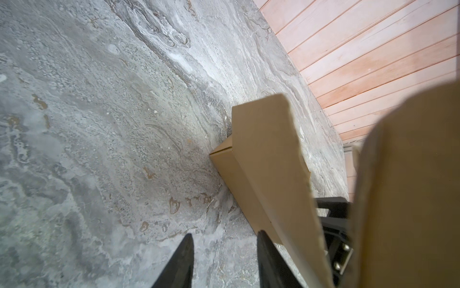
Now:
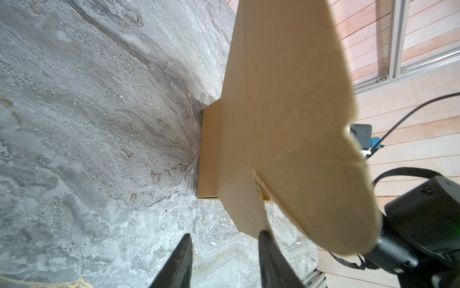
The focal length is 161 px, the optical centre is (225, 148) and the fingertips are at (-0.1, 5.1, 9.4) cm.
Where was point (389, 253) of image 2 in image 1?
out of view
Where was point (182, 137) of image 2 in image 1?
[211, 163]
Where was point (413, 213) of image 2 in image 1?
out of view
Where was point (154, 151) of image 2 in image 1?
[177, 175]
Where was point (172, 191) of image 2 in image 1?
[190, 225]
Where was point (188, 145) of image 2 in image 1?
[216, 173]
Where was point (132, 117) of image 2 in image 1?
[162, 135]
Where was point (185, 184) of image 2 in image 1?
[206, 219]
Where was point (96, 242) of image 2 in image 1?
[89, 279]
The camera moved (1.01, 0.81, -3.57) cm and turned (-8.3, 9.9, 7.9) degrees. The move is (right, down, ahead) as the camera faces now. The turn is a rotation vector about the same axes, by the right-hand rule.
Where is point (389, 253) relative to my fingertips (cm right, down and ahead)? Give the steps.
Same point in image 1: out of view, so can't triangulate
Depth by eye: about 19.5 cm
Right of the camera: about 20.0 cm
Down from the camera: about 11.9 cm
Offset = (right, down, depth) - fingertips = (20.0, 11.9, 19.5) - (-0.1, 5.1, 9.4) = (20.1, 6.8, 10.1) cm
Between the fingers? no
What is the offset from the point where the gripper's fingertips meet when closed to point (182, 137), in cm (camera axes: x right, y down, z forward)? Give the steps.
Same point in image 1: (211, 163)
Lens distortion: small
Without the rotation = (211, 163) rotated by (8.3, -9.9, -7.9) degrees = (183, 144)
Disparity in y = 144 - 137 = 7 px, too small to triangulate
Depth by eye: about 25.7 cm
Right of the camera: about -6.8 cm
Down from the camera: about -1.6 cm
Offset = (right, down, depth) - fingertips = (-6.8, -1.6, 25.7) - (-0.1, 5.1, 9.4) = (-6.7, -6.7, 16.3) cm
Between the fingers? no
